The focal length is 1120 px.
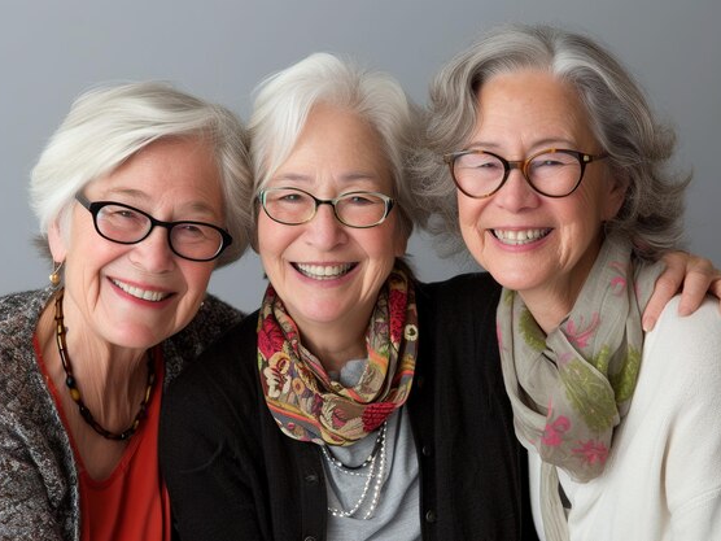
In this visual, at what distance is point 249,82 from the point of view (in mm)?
3632

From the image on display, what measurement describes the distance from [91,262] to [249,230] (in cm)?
38

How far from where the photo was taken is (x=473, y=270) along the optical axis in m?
3.04

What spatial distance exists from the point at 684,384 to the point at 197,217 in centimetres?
109

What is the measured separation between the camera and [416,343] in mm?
2589

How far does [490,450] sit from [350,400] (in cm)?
34

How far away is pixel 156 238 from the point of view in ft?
7.87

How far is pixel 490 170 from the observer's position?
7.38 feet

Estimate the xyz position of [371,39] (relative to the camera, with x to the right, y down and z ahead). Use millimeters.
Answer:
(36, -751, 3633)

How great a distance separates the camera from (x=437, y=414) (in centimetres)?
256

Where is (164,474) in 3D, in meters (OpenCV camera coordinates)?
(-0.45, 0.47, 2.58)

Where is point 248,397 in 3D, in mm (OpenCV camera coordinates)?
(-257, 291, 2554)

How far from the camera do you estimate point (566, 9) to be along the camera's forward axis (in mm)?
3594

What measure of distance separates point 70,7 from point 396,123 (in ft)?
4.88

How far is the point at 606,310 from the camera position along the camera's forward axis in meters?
2.21

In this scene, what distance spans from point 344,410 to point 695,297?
0.80 m

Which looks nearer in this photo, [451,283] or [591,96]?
[591,96]

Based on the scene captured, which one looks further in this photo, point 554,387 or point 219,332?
point 219,332

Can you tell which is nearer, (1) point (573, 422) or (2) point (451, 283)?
(1) point (573, 422)

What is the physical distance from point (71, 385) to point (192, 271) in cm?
39

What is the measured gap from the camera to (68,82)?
3562 mm
